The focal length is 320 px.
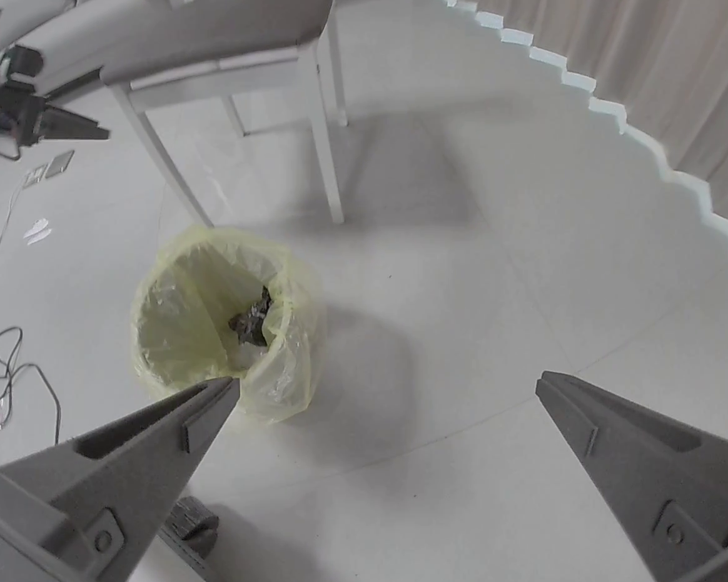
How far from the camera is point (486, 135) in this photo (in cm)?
83.2

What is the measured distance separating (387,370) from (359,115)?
0.75 m

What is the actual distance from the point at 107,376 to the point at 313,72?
74.0 cm

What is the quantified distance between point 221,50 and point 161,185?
25.94 inches

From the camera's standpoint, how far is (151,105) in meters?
0.43

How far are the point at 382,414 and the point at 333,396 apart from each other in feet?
0.29

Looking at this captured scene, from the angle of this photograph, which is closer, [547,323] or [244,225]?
[547,323]

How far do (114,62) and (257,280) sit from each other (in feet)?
1.41

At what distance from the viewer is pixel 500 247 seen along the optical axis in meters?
0.67

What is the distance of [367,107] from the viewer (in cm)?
92.8

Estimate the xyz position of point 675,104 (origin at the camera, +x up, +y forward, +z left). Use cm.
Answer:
(49.9, 59.9, -92.8)

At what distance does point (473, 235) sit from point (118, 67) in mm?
746

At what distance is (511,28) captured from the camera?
43.74 inches

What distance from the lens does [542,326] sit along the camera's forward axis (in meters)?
0.59

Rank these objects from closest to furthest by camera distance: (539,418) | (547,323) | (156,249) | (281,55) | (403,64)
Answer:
(281,55), (539,418), (547,323), (156,249), (403,64)

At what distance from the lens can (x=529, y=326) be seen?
594 millimetres

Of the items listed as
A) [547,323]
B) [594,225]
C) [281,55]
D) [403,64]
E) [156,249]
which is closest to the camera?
[281,55]

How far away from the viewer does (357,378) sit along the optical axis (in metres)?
0.59

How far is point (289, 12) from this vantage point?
14.23 inches

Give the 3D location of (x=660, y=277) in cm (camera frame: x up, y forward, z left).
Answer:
(-0.3, 59.2, -69.1)

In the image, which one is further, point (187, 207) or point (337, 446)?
point (187, 207)

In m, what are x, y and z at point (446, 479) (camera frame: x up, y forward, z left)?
(-0.313, 0.503, -0.129)

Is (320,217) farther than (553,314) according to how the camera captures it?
Yes
